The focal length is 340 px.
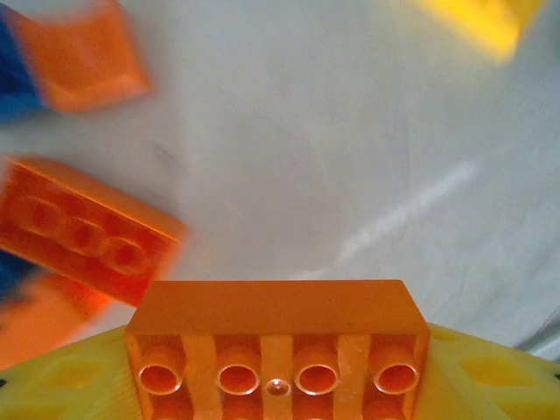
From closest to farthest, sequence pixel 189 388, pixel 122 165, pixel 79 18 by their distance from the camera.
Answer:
1. pixel 189 388
2. pixel 79 18
3. pixel 122 165

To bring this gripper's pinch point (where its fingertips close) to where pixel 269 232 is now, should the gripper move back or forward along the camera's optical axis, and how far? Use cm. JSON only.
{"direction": "forward", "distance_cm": 5.5}

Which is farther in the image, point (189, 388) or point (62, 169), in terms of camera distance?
point (62, 169)

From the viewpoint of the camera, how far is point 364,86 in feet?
0.454

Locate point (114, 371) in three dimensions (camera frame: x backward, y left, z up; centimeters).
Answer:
(-6.9, 3.3, -3.3)

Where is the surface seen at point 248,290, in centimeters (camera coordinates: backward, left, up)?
(-8.3, 0.6, -1.9)

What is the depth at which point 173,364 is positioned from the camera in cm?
6.8

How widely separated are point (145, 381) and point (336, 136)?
110mm

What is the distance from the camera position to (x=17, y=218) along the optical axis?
12.1 centimetres

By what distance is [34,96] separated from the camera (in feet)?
0.373

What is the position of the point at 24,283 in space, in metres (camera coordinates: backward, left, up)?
(-0.125, 0.093, -0.027)

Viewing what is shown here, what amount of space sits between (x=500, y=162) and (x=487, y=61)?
0.139ft

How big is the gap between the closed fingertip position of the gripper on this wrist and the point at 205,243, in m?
0.066

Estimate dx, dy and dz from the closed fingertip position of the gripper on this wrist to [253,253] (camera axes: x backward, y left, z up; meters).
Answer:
(-0.056, 0.010, 0.017)

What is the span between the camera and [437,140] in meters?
0.144

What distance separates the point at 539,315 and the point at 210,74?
18.6 centimetres

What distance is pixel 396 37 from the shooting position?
0.445 ft

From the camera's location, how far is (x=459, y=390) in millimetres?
64

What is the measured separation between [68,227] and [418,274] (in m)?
0.145

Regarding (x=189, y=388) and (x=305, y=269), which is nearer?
(x=189, y=388)

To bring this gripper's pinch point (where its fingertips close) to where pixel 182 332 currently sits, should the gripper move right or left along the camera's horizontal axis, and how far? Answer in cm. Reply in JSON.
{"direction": "left", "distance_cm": 1.9}

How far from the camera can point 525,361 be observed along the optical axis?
0.227 feet

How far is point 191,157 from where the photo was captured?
5.50 inches

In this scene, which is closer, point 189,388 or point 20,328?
point 189,388

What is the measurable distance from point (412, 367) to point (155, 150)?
0.117 m

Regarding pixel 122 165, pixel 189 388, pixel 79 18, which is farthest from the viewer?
pixel 122 165

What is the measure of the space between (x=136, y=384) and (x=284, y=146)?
99 mm
